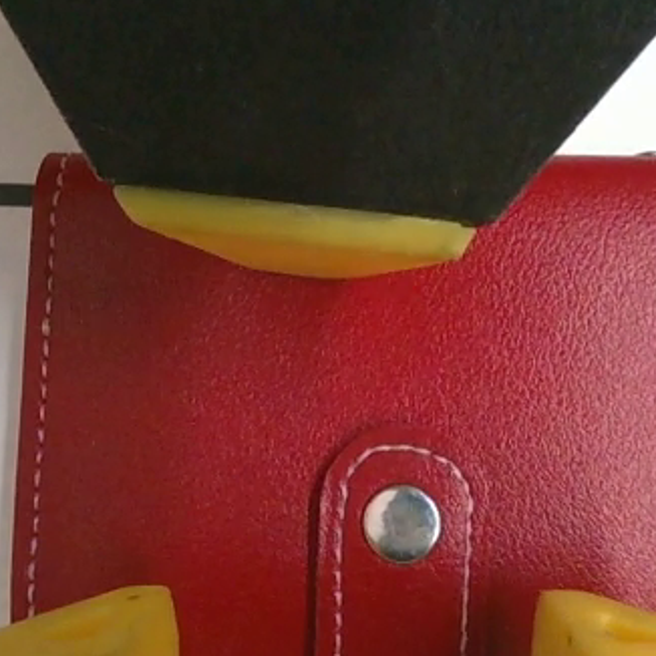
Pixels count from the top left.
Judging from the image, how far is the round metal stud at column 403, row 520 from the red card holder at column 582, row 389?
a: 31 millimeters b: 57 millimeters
a

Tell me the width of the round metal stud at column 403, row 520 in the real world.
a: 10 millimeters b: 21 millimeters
a

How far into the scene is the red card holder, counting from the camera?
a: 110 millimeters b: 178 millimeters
a

